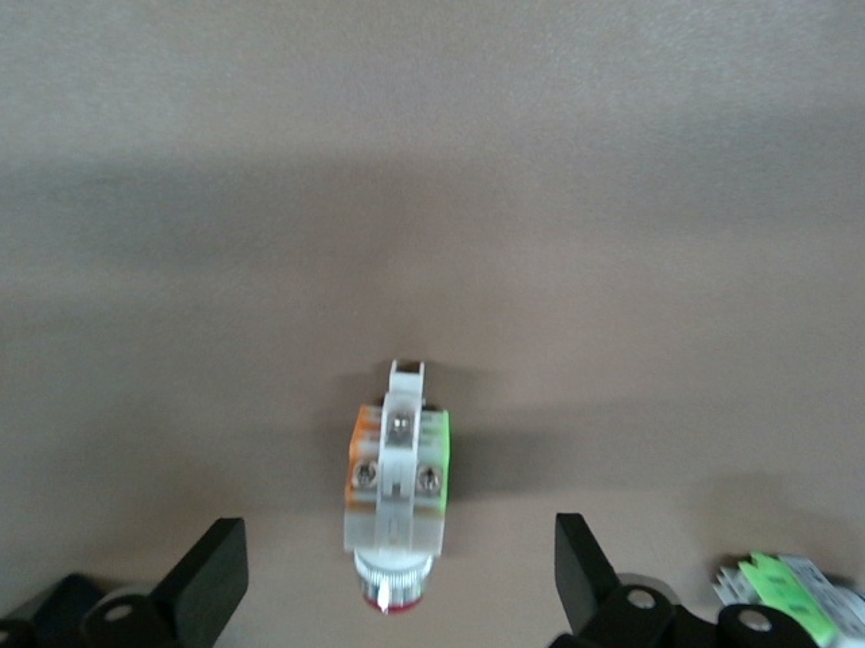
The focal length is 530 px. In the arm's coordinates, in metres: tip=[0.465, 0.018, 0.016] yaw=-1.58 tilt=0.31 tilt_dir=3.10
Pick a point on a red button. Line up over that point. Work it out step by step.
Red button: at (396, 492)
Where the gripper would land: (403, 527)
Gap right in the picture ≈ 0.000 m
Gap up in the picture ≈ 0.020 m
Picture right, in the arm's axes = (cos(yaw), sin(yaw)) = (cos(-1.58), sin(-1.58)) = (-0.009, -1.000)
Picture up, in the arm's axes = (-sin(yaw), cos(yaw)) = (1.000, -0.009)
Move = gap right × picture right + gap up × picture up = 0.000 × (-0.009, -1.000) + 0.020 × (1.000, -0.009) = (0.020, 0.000) m
Goal = tip + move = (0.465, 0.018) + (0.020, 0.000) = (0.485, 0.018) m
Distance to move = √(0.020² + 0.000²) = 0.02000 m
Already lined up (within 0.02 m)? 0.02000 ≥ 0.02, so no
